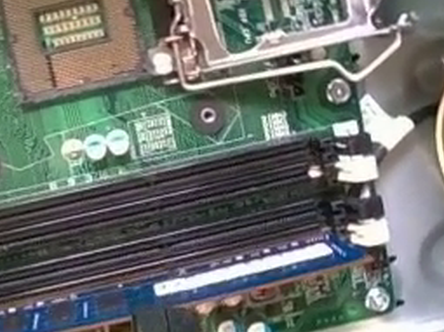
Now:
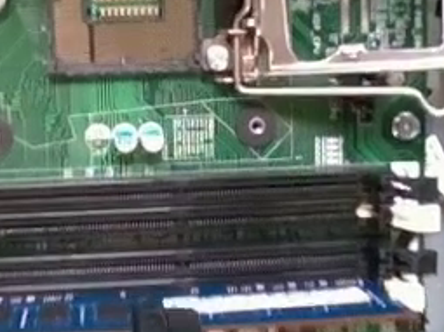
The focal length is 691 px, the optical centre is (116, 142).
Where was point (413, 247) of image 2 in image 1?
[365, 195]
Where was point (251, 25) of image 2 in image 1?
[184, 30]
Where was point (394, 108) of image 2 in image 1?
[325, 78]
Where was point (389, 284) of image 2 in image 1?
[352, 228]
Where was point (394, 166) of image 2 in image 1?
[335, 127]
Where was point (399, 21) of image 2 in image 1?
[315, 1]
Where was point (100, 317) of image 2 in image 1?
[101, 310]
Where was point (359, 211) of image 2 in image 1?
[311, 172]
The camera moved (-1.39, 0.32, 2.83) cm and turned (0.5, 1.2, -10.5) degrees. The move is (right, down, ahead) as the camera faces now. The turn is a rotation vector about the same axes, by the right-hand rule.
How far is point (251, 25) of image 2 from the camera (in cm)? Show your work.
Same point in image 1: (184, 30)
Lens distortion: small
Corrected for the turn = (184, 30) rotated by (-0.5, -1.2, 10.5) degrees = (188, 49)
Disparity in x = 188 - 251 = -63 px
Pixels from centre = 188 - 116 = 72 px
Depth = (focal length × move right - pixels from centre × move ahead) / disparity = (691 × (-1.39) - 72 × 2.83) / (-63) = (-960.49 - 203.76) / (-63) = -1164.25 / (-63) = 18.5 cm
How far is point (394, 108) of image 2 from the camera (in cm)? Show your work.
Same point in image 1: (325, 78)
Lens distortion: small
Corrected for the turn = (325, 78) rotated by (-0.5, -1.2, 10.5) degrees = (317, 122)
Disparity in x = 317 - 394 = -77 px
Pixels from centre = 317 - 116 = 201 px
Depth = (focal length × move right - pixels from centre × move ahead) / disparity = (691 × (-1.39) - 201 × 2.83) / (-77) = (-960.49 - 568.83) / (-77) = -1529.32 / (-77) = 19.9 cm
